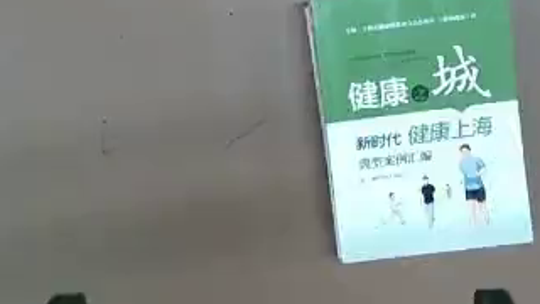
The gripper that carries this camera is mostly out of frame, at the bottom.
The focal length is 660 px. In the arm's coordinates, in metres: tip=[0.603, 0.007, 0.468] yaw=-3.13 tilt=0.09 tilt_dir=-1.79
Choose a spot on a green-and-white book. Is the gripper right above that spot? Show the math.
Green-and-white book: pixel (419, 115)
Where the gripper would land: (305, 111)
Gap right in the image ≈ 0.100 m
Gap up in the image ≈ -0.001 m
Image right, in the arm's axes = (cos(yaw), sin(yaw)) = (cos(-3.13), sin(-3.13)) = (-1.000, -0.012)
Image up, in the arm's axes = (-sin(yaw), cos(yaw)) = (0.012, -1.000)
Move = gap right × image right + gap up × image up = 0.100 × (-1.000, -0.012) + (-0.001) × (0.012, -1.000) = (-0.100, 0.000) m
Goal = tip + move = (0.603, 0.007) + (-0.100, 0.000) = (0.503, 0.007) m
Distance to move = √((-0.100)² + 0.000²) = 0.100 m
Lined up (within 0.02 m)? 0.100 ≥ 0.02, so no
